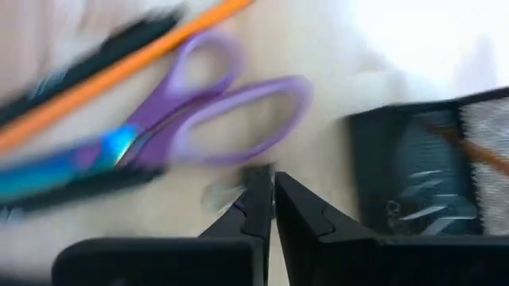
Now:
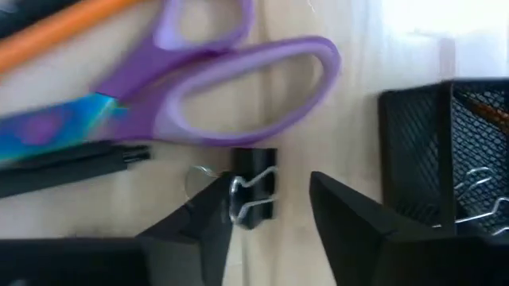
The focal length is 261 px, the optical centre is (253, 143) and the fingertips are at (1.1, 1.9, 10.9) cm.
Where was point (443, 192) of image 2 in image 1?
[403, 193]
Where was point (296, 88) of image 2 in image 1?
[276, 116]
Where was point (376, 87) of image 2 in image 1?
[342, 112]
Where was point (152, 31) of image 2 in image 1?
[165, 81]
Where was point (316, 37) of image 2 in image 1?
[289, 77]
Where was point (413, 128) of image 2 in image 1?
[374, 141]
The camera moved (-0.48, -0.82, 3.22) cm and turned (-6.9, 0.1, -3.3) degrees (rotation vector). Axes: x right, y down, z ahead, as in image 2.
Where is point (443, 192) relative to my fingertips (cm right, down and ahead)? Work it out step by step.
In image 1: (403, 193)
Lens distortion: small
Corrected for the turn = (403, 193) rotated by (6.9, -0.1, 3.3) degrees = (398, 169)
Parallax in x = 398 - 443 = -45 px
Pixels from centre = 398 - 253 = 145 px
Depth = (focal length * move right - pixels from centre * move ahead) / parallax = (261 * (-0.48) - 145 * 3.22) / (-45) = (-125.28 - 466.9) / (-45) = -592.18 / (-45) = 13.2 cm
Right of the camera ≈ 9.8 cm
Down from the camera ≈ 2.5 cm
Offset = (right, down, depth) - fingertips = (9.8, 2.5, 13.2) - (1.1, 1.9, 10.9) = (8.7, 0.6, 2.3) cm
If I closed now, would that point be between the fingertips? no
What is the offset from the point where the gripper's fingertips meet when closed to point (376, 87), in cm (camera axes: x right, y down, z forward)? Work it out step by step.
In image 1: (342, 112)
Lens distortion: small
Corrected for the turn = (342, 112) rotated by (6.9, -0.1, 3.3) degrees = (346, 85)
Parallax in x = 346 - 376 = -30 px
Pixels from centre = 346 - 253 = 93 px
Depth = (focal length * move right - pixels from centre * move ahead) / parallax = (261 * (-0.48) - 93 * 3.22) / (-30) = (-125.28 - 299.46) / (-30) = -424.74 / (-30) = 14.2 cm
Right of the camera = (x - centre x) * depth / focal length = (376 - 253) * 14.2 / 261 = 6.7 cm
Down from the camera = (y - centre y) * depth / focal length = (87 - 143) * 14.2 / 261 = -3.0 cm
Offset = (right, down, depth) - fingertips = (6.7, -3.0, 14.2) - (1.1, 1.9, 10.9) = (5.6, -4.9, 3.3) cm
If I closed now, would that point be between the fingertips? no
